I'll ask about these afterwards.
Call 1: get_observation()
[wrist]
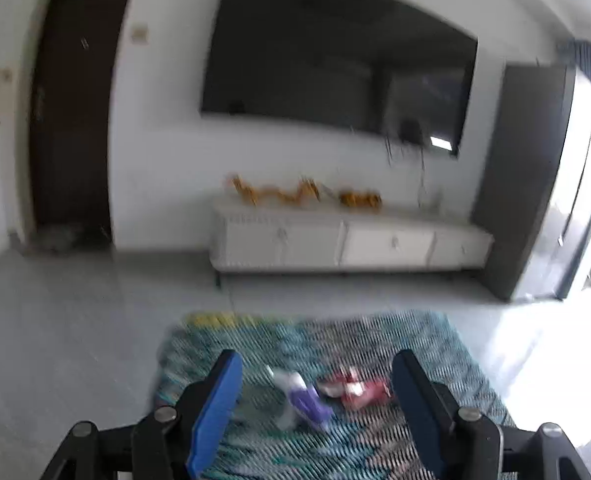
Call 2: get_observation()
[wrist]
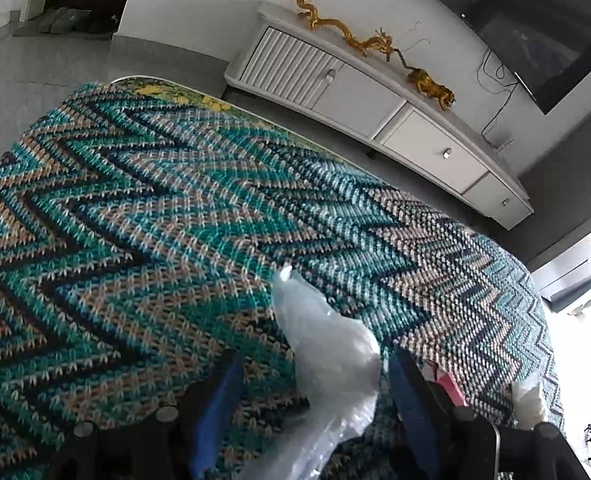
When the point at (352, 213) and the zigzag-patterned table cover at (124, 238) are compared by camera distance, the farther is the point at (352, 213).
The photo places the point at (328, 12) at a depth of 3 feet.
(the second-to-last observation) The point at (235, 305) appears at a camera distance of 4 feet.
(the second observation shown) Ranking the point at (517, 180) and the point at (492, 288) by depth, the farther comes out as the point at (517, 180).
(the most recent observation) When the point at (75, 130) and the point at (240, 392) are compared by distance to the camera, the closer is the point at (240, 392).
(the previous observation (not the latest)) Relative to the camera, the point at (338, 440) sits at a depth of 1 foot.
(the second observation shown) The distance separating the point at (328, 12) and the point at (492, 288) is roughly 4 feet.
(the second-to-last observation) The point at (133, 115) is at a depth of 4 feet.
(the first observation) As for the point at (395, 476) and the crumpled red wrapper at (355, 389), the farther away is the crumpled red wrapper at (355, 389).
